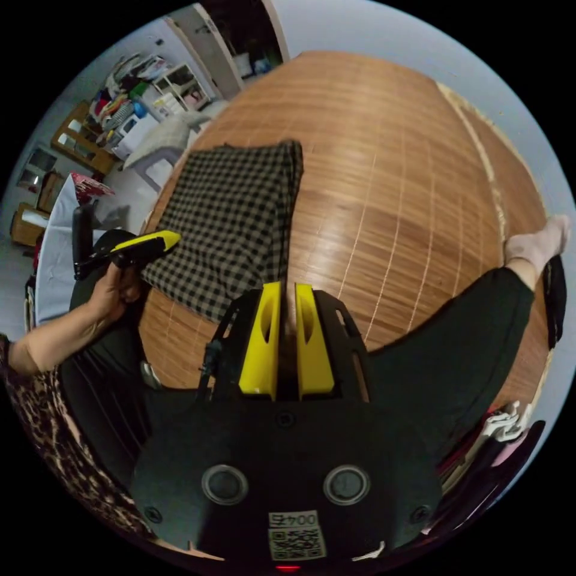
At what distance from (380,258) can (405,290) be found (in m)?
0.07

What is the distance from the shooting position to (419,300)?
0.25 m

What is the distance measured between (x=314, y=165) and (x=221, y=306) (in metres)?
0.34

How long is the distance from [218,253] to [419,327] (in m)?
0.39

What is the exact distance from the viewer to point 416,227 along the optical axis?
25.2 centimetres

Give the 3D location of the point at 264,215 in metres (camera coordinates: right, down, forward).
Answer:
(-0.043, -0.138, 0.280)

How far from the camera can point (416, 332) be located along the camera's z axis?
24.7cm

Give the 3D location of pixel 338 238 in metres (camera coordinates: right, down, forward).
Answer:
(0.087, -0.094, 0.277)

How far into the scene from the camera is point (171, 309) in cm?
32.7

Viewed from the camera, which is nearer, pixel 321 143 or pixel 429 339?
pixel 429 339

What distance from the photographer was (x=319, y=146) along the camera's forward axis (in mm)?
293

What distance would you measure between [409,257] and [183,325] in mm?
473

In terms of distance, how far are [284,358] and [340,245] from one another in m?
0.22

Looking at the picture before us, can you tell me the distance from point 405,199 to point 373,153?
137 mm

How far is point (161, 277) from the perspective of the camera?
291 mm

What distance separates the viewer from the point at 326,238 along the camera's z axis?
28.1 centimetres

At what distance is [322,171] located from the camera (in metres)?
0.29

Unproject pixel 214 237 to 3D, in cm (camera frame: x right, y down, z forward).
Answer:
(-14.4, -10.6, 29.7)

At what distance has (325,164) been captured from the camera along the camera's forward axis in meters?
0.29
